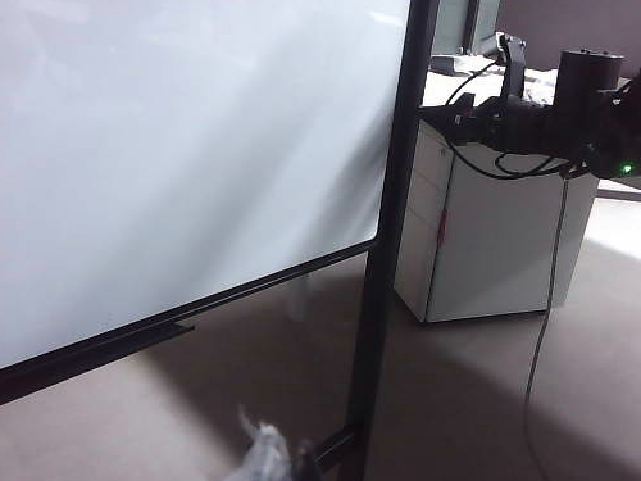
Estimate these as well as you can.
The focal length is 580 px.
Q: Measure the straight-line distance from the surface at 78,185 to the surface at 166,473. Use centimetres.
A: approx. 103.7 cm
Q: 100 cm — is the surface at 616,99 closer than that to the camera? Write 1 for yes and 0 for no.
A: 1
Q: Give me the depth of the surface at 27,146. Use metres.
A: approx. 0.436 m
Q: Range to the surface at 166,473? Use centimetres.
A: approx. 132.9 cm
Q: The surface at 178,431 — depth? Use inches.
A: approx. 56.8 in
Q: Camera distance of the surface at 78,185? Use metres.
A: approx. 0.472 m
